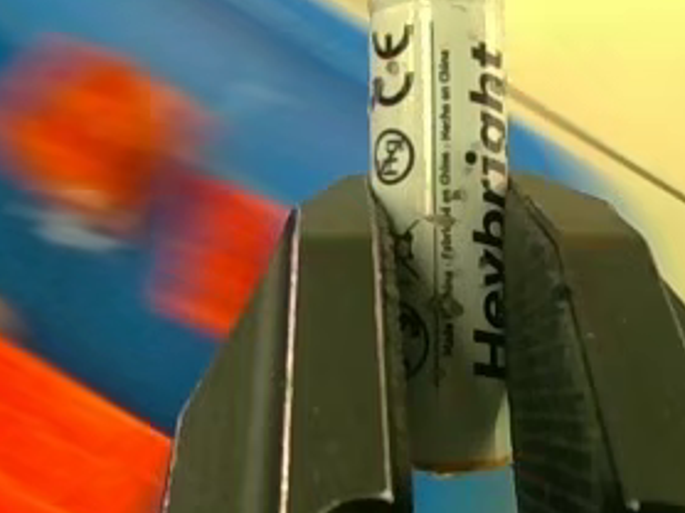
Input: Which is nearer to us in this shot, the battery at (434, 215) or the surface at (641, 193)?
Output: the battery at (434, 215)
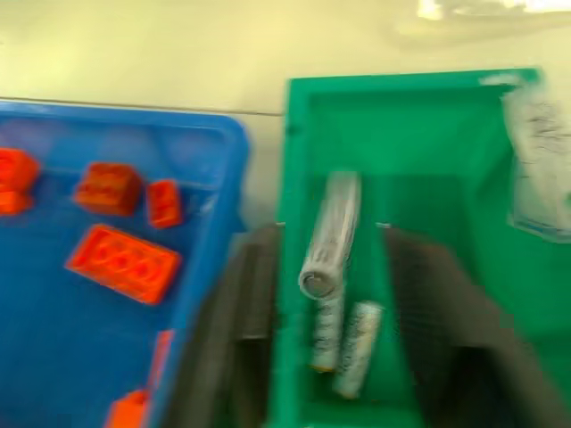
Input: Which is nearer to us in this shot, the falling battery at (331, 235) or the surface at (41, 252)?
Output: the falling battery at (331, 235)
